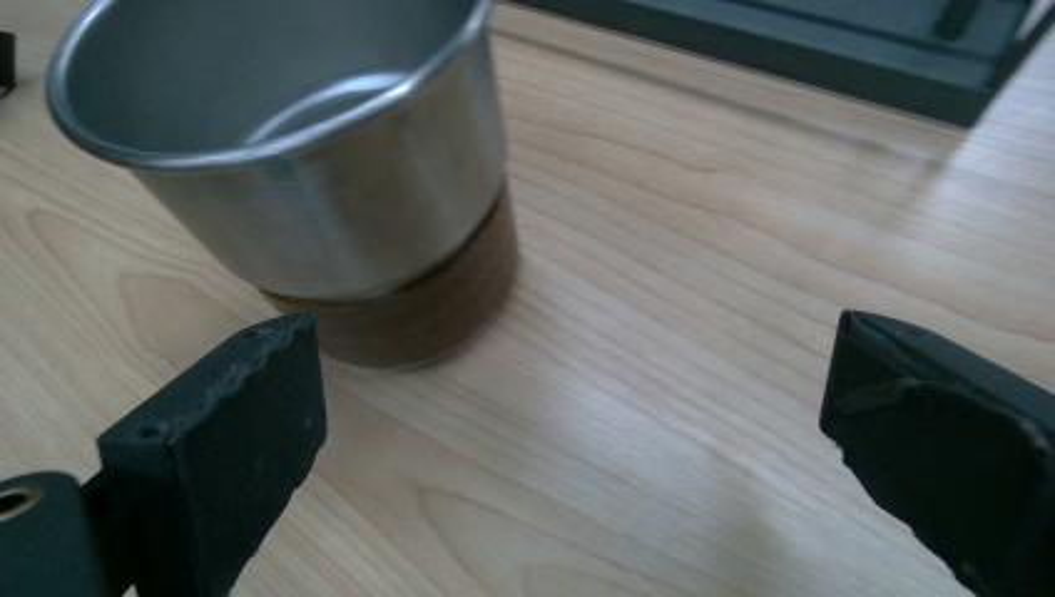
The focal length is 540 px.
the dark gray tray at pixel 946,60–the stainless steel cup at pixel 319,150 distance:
19 cm.
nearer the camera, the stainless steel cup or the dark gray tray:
The stainless steel cup.
